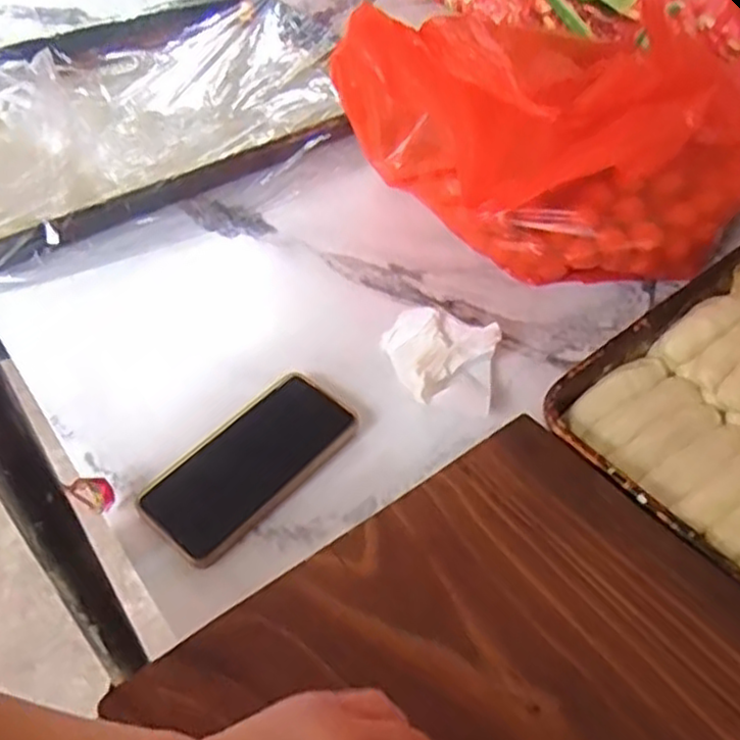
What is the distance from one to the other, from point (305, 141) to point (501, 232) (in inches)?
10.21

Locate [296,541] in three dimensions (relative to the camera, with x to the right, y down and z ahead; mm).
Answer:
(-51, 120, 523)

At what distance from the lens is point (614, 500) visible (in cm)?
48.4

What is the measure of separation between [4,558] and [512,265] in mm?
1094

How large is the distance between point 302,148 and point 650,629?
588 millimetres

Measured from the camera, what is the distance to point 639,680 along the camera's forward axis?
410 millimetres

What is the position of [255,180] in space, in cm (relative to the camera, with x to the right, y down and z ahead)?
(-12.3, -20.4, 78.9)

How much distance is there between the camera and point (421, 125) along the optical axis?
729 mm

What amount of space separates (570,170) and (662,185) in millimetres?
96

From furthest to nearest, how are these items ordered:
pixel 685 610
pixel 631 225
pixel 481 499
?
pixel 631 225, pixel 481 499, pixel 685 610

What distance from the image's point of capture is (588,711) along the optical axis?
0.40m

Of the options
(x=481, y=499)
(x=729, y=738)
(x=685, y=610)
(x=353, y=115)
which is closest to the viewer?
(x=729, y=738)

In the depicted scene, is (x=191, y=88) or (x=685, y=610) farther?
(x=191, y=88)

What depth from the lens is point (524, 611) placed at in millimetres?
436

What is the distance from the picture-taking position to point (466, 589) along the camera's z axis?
44.6 cm

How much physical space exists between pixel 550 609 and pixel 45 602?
1.12 m

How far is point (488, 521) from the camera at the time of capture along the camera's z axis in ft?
1.56

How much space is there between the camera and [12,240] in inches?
26.39

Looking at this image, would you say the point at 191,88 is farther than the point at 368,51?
Yes

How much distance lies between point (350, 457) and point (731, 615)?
0.28 m

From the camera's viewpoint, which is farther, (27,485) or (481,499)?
(481,499)

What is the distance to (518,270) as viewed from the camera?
69.7cm

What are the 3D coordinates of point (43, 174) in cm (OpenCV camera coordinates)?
(-31.6, -19.0, 71.4)
